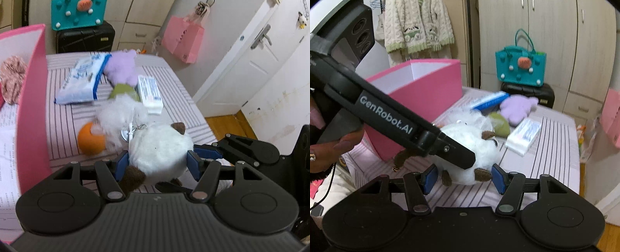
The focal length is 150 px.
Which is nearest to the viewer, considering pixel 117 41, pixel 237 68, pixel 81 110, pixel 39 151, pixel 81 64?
pixel 39 151

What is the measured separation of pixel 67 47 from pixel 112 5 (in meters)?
0.415

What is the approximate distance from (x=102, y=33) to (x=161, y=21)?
583 millimetres

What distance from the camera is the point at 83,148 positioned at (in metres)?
0.163

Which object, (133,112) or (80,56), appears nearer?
(133,112)

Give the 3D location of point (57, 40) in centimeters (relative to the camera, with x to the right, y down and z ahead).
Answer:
(-52.6, -42.0, 54.7)

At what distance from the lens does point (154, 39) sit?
1.108m

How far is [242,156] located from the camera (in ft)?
0.465

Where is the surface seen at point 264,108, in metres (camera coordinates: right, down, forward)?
(1.204, -0.130, 1.272)

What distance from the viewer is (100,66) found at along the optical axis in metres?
0.228

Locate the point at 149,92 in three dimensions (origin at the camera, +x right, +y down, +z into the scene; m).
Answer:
(-0.014, -0.052, 0.266)

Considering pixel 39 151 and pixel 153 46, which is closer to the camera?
pixel 39 151

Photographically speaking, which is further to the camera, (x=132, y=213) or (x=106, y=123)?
(x=106, y=123)

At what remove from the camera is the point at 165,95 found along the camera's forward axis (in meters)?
0.315

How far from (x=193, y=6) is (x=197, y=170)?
108.3 cm

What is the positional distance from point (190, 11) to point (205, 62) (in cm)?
41.4

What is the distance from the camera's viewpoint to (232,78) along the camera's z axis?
0.903m

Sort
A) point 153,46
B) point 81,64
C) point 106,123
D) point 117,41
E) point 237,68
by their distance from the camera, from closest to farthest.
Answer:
point 106,123 < point 81,64 < point 237,68 < point 117,41 < point 153,46

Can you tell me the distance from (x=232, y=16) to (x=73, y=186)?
91.3 cm

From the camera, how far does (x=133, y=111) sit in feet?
0.557

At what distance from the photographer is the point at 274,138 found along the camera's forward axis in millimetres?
1177

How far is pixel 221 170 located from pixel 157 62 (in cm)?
35.9

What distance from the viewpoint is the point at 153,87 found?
278 mm
